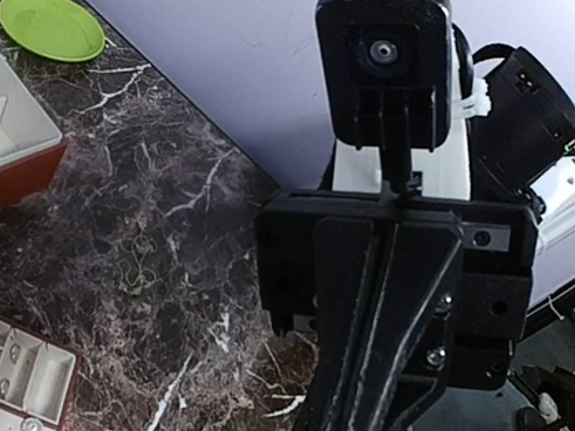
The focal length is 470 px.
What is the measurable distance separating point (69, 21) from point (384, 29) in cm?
58.3

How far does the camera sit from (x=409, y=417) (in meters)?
0.133

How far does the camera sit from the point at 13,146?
0.386m

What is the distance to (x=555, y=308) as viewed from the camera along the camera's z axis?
659 mm

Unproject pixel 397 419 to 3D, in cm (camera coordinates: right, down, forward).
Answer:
(3.1, 5.9, 12.4)

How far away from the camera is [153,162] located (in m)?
0.512

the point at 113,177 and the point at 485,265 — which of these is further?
the point at 113,177

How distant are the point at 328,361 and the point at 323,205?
0.065 meters

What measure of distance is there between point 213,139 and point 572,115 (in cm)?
49.2

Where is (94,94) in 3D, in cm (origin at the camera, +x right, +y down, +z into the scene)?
(-22.9, -14.3, 51.4)

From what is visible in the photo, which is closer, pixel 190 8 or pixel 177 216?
pixel 177 216

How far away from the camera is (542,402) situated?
29.62 inches

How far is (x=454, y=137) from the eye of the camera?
15.5 centimetres

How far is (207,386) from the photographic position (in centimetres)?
38.1

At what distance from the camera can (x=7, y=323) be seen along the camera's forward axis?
0.277 metres

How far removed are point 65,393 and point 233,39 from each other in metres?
0.545

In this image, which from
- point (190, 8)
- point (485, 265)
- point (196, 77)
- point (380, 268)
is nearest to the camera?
point (380, 268)

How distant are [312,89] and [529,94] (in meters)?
0.490

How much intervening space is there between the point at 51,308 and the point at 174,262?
140 millimetres

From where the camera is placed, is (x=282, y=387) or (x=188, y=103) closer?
(x=282, y=387)

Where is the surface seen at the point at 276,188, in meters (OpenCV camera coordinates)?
(-0.015, -0.037, 0.651)

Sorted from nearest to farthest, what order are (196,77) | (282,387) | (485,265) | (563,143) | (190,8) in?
(485,265) < (563,143) < (282,387) < (190,8) < (196,77)

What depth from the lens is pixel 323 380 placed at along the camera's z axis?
0.350 feet
